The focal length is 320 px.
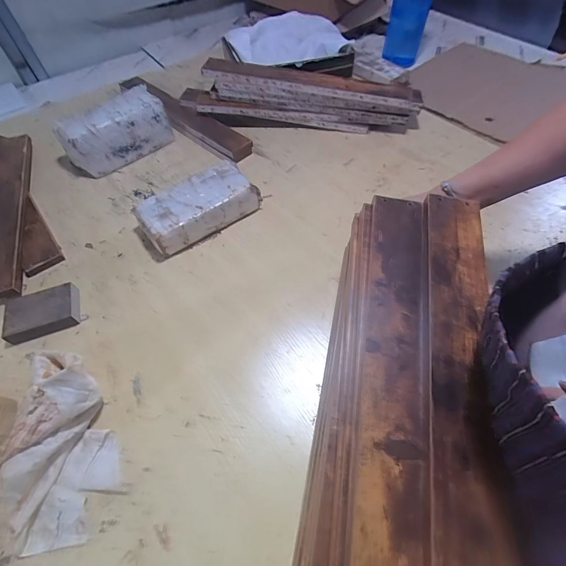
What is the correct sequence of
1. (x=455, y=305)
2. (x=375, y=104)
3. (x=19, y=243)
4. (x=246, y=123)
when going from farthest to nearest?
(x=246, y=123) → (x=375, y=104) → (x=19, y=243) → (x=455, y=305)

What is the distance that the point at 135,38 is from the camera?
113.6 cm

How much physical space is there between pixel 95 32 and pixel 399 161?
3.426 feet

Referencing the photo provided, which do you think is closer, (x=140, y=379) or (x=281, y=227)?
(x=140, y=379)

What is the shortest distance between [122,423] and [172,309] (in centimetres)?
17.5

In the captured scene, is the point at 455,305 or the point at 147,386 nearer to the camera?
the point at 455,305

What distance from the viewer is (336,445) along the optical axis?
1.042ft

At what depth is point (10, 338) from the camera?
0.482 meters

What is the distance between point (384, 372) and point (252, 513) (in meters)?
0.232

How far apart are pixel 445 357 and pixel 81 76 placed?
1337mm

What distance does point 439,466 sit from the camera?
247 mm

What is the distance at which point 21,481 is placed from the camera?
35.6 cm

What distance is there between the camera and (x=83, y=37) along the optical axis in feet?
3.323

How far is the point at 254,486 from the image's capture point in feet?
1.252

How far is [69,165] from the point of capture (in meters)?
0.747

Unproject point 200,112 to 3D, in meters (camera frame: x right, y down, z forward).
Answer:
(-0.201, -0.414, 0.781)

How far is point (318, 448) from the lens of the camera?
0.358m

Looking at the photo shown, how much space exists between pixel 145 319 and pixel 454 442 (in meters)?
0.443

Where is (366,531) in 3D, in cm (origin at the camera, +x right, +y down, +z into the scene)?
(6.2, 18.6, 24.1)

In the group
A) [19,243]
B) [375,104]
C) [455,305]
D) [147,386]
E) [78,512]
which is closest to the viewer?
[455,305]

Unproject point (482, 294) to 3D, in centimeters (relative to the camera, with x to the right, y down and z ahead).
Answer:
(20.1, 1.1, 32.4)

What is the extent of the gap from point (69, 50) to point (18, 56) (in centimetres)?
14.1

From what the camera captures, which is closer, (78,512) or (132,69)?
(78,512)
